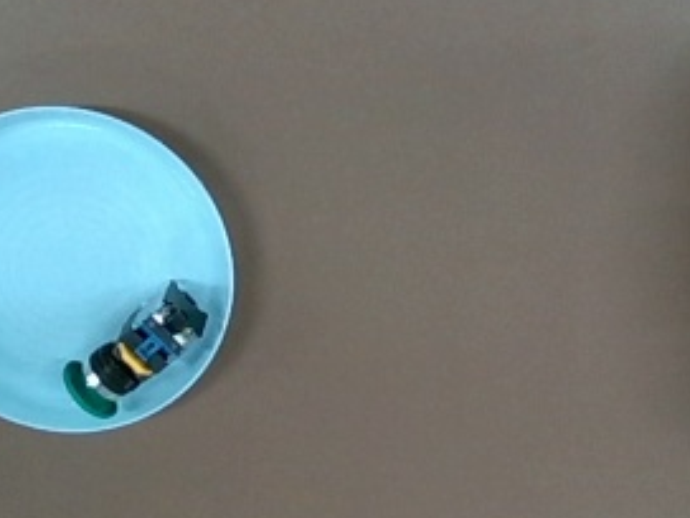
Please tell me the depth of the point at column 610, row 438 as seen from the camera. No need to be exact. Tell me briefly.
Looks like 58 centimetres.

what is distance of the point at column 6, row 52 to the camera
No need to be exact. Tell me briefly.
Somewhere near 52 centimetres.

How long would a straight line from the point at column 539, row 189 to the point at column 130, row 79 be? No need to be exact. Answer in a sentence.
I'd say 23 centimetres.

